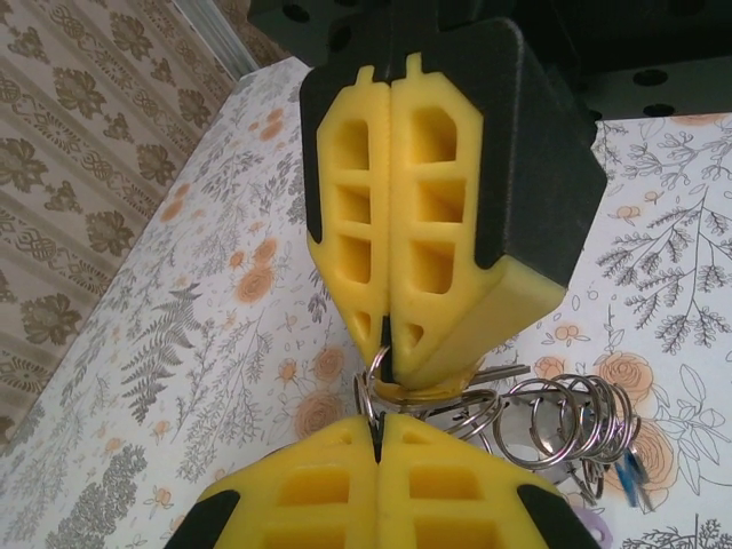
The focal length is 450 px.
**Question:** Is the surface at <574, 502> nearer the camera than the surface at <124, 89>, or is it the reverse?
**Answer:** The surface at <574, 502>.

**Question:** Give me the depth of the surface at <349, 486>. (in centimetres) Roughly is fine.
**Answer:** Approx. 7 centimetres.

**Question:** Where along the depth axis is the blue-headed key at pixel <631, 471>, counting from the camera (centimetres)? Roughly is fine.
**Answer:** Approx. 22 centimetres.

**Question:** What's the z-distance of the surface at <350, 231> from the camera (centimetres)? Roughly is fine.
**Answer:** Approx. 10 centimetres.

**Question:** the depth at the surface at <104, 114> (centimetres)? Roughly is fine.
**Answer:** Approx. 64 centimetres.

**Question:** Which is nearer to the camera, would you say: the surface at <587, 280> or the surface at <384, 495>?
**Answer:** The surface at <384, 495>.

**Question:** distance from the blue-headed key at pixel <631, 471> to the surface at <104, 114> (centimetres)? Roughly is fine.
**Answer:** Approx. 74 centimetres.

**Question:** How far are the surface at <574, 502> and the surface at <124, 89> from each other (centimetres)? Roughly is fine.
**Answer:** Approx. 76 centimetres.

